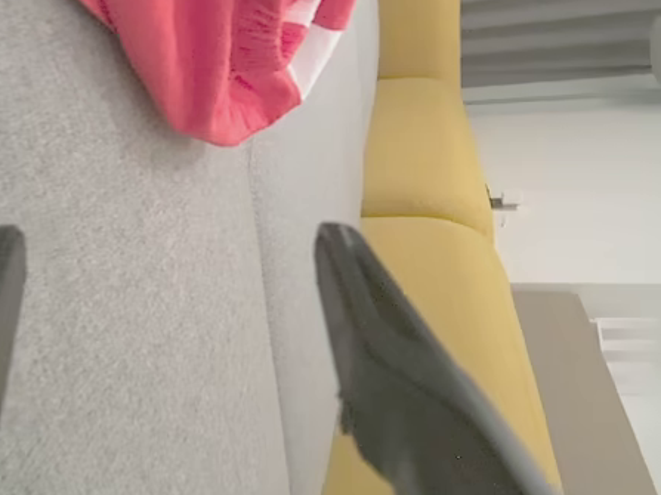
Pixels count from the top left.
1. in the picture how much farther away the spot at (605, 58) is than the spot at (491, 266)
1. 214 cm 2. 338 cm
1
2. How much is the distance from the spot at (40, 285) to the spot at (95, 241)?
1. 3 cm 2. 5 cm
1
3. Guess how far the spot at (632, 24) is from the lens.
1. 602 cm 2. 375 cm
2
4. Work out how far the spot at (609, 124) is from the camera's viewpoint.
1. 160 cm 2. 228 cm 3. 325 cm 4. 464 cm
3
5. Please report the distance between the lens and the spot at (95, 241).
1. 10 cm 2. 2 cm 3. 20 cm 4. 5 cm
3
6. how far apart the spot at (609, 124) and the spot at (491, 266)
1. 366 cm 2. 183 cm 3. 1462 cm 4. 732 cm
2
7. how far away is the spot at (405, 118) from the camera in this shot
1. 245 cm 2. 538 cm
1
